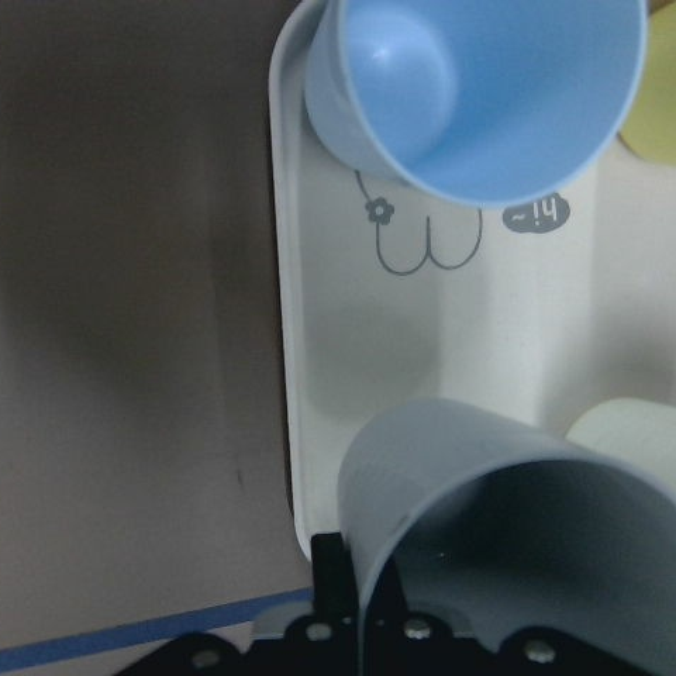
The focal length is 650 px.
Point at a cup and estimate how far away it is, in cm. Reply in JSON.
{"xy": [483, 102], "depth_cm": 21.3}
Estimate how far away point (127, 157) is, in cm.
21.8
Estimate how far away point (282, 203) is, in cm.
22.9
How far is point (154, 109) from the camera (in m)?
0.22
